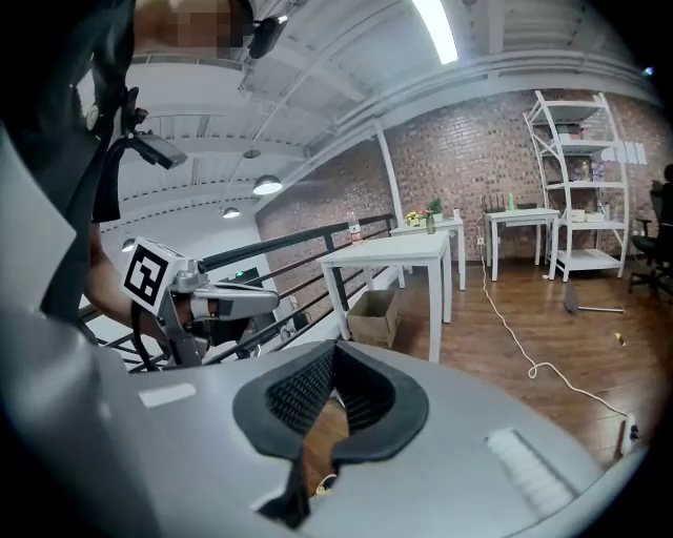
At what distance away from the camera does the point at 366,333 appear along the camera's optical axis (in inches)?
43.20

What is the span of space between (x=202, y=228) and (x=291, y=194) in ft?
10.831

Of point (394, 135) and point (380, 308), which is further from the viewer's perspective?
point (394, 135)

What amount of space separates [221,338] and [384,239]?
130.4 cm

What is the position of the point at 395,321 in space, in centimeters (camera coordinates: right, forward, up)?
(47.6, 121.8, -46.2)

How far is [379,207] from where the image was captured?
2629mm

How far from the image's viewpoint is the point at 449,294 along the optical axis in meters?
1.069

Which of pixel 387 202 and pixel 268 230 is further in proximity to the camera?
pixel 268 230

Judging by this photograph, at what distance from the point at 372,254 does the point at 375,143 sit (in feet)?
8.127

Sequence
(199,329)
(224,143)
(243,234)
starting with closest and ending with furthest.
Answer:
(199,329), (224,143), (243,234)

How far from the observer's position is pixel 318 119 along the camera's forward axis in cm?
207.5

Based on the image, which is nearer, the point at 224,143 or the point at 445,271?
the point at 445,271

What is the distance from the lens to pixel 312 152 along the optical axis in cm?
319.4

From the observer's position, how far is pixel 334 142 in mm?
2535

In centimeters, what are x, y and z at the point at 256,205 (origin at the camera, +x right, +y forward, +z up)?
(-305.8, 540.6, 222.6)

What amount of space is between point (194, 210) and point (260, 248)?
542.3 cm

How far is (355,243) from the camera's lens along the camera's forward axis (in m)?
1.239

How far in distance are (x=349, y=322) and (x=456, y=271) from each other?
1763 mm

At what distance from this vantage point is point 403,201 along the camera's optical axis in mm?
2329

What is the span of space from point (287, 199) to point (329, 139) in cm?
201.9

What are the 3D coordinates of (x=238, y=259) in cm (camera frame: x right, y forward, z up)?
(-60.6, 88.1, 3.4)

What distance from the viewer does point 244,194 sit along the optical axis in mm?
4688

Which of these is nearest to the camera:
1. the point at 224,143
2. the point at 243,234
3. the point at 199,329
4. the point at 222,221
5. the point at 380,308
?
the point at 199,329
